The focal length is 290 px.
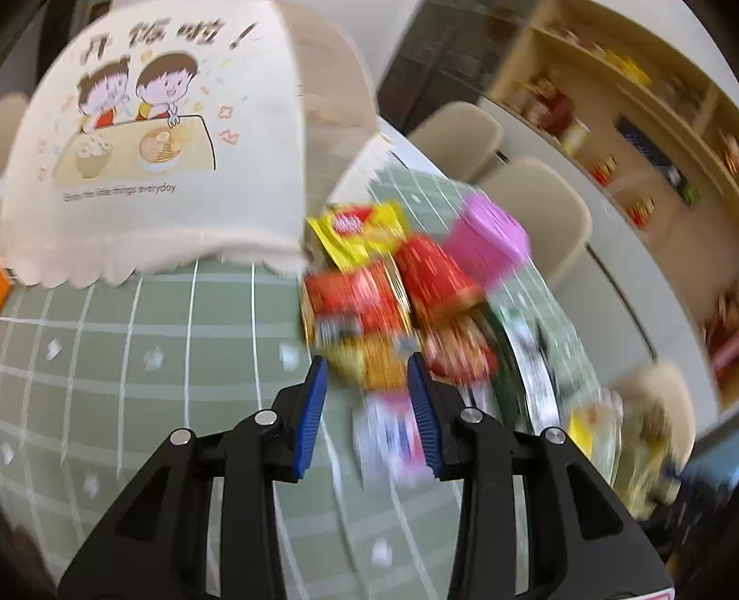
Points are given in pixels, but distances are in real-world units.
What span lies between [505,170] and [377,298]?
2.827 feet

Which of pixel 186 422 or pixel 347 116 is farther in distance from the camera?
pixel 347 116

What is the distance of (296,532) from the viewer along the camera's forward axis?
125 millimetres

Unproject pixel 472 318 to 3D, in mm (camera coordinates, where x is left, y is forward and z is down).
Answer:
(-93, 247, 17)

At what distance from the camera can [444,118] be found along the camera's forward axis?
105.0cm

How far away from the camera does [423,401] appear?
0.089 metres

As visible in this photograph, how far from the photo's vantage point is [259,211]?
217 millimetres

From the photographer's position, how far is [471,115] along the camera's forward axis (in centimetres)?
96.9

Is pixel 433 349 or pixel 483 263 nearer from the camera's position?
pixel 433 349

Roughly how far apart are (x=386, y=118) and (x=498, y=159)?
0.921m

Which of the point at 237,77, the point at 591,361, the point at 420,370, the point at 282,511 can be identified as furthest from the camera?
the point at 591,361

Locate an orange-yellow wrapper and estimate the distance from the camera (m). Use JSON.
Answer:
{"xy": [373, 366], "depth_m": 0.188}

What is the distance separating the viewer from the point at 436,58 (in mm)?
1107

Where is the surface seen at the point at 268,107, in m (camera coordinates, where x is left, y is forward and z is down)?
(0.081, 0.182, -0.155)

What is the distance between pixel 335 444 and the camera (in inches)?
6.68

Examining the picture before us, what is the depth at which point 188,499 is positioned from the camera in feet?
0.150

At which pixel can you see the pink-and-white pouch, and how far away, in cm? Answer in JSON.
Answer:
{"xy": [391, 435], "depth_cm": 18.8}

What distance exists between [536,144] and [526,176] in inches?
10.18

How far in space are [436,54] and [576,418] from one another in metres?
1.700
